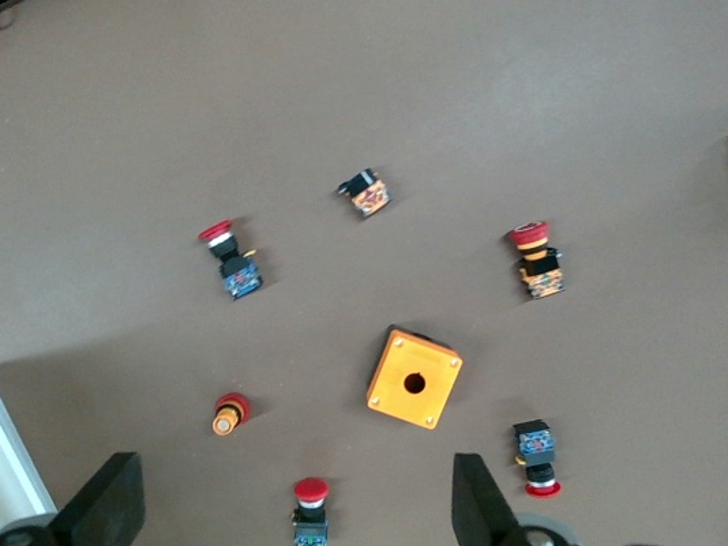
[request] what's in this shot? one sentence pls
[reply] Several push-button and switch parts lie spread out around a yellow box with a round hole on a plain grey surface, with dark gripper fingers at the bottom edge.
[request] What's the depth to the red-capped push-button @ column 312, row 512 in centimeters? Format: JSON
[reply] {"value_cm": 56.6}
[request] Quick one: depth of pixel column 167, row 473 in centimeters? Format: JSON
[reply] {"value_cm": 58.6}
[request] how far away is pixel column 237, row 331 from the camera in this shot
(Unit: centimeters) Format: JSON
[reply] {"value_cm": 57.0}
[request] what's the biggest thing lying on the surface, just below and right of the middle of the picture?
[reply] It's a yellow box with a round hole in its face and a screw near each corner.
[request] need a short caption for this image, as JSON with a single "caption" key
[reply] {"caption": "Push-button switch parts and a yellow box scattered on a grey surface"}
